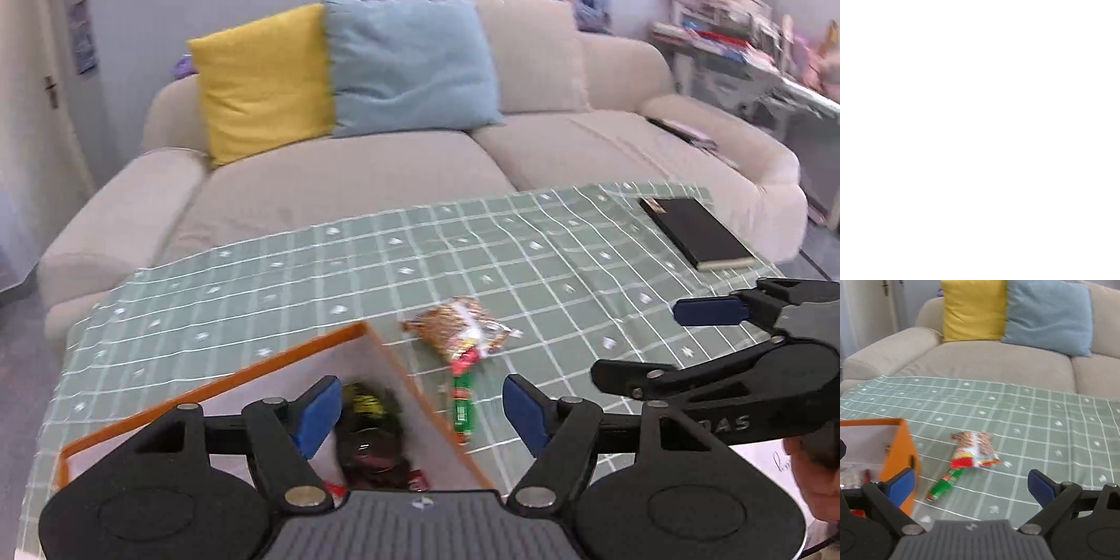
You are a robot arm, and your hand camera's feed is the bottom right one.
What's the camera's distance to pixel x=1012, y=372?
67.7 cm

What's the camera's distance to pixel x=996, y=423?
46.3 cm

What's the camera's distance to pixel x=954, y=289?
94.9 cm

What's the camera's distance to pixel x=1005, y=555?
4.4 cm

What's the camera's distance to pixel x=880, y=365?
78.3 cm

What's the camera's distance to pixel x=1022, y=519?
27.3 cm

